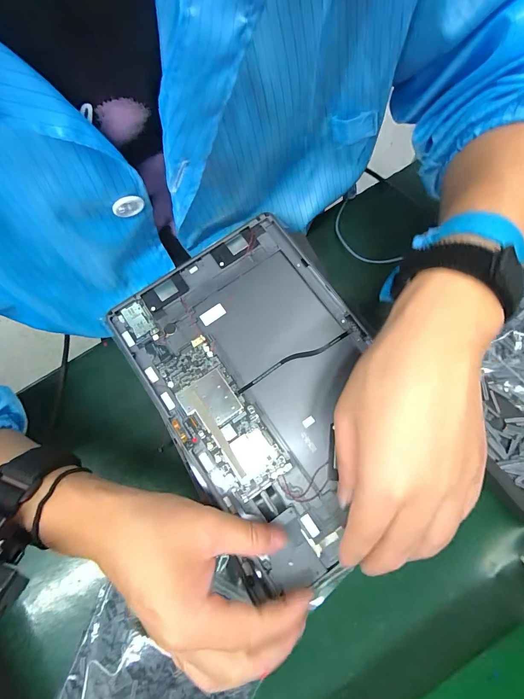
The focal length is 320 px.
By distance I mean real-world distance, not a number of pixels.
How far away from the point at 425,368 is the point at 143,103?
0.629 ft

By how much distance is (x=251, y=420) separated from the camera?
0.25 m

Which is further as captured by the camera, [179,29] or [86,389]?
[86,389]

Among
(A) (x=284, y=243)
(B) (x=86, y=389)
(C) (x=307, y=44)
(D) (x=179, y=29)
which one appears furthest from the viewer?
(B) (x=86, y=389)

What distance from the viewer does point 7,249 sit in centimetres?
19.6

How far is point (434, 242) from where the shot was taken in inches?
7.43

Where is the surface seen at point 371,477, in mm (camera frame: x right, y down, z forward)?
(54, 62, 158)

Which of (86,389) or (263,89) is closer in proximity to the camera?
(263,89)

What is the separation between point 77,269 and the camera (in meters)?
0.23

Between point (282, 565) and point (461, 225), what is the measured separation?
24.0cm

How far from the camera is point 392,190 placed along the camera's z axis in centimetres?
34.2

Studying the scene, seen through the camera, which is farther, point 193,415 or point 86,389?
point 86,389

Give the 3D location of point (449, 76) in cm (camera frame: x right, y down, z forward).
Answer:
(12.2, -17.7, 21.0)

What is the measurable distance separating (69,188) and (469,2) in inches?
9.29

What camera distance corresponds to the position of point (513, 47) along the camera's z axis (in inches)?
7.21

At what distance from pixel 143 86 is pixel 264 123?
74 mm

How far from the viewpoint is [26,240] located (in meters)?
0.20

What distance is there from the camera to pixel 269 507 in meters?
0.23

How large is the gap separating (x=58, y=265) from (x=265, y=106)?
0.553ft

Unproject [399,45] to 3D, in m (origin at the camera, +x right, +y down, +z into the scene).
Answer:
(0.078, -0.172, 0.184)

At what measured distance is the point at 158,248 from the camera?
263 millimetres

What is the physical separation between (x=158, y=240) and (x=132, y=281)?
0.04 metres

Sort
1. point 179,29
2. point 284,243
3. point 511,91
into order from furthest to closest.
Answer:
point 284,243
point 511,91
point 179,29
